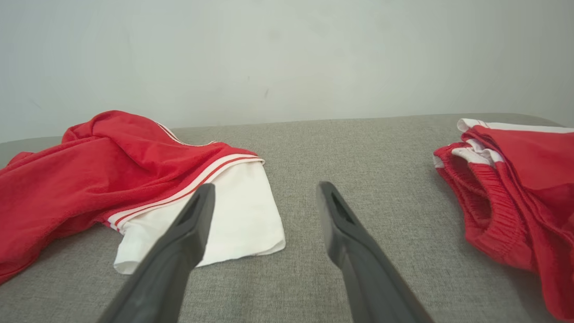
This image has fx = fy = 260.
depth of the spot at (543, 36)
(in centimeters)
Roughly 43.6 cm.
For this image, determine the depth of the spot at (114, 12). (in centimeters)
Roughly 45.7 cm.
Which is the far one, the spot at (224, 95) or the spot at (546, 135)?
The spot at (224, 95) sits farther back.
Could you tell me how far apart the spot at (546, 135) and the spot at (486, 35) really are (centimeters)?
The distance is about 33.2 cm.
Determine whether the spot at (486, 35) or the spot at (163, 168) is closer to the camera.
The spot at (163, 168), I think.
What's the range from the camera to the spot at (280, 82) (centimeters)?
The camera is 51.0 cm from the spot at (280, 82).
